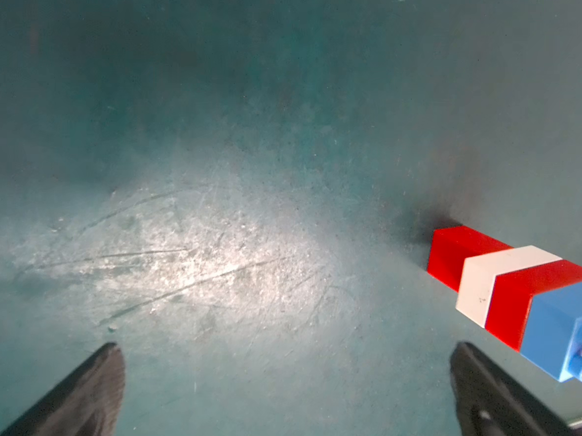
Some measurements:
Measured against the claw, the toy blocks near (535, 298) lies right.
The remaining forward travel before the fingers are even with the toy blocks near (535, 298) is 60mm.
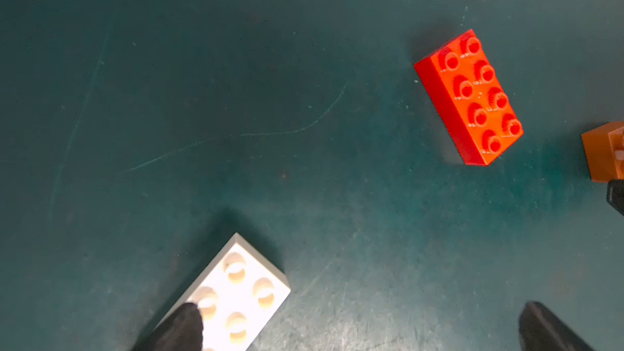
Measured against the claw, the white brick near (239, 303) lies left.
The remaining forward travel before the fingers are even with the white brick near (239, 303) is 34mm.
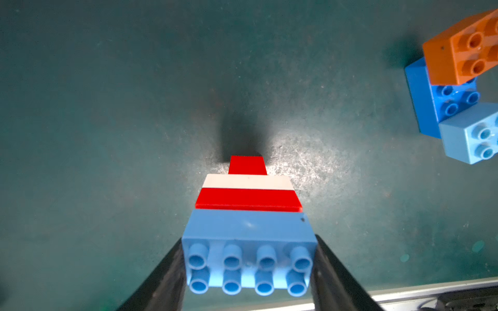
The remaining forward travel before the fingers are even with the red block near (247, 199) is 10mm.
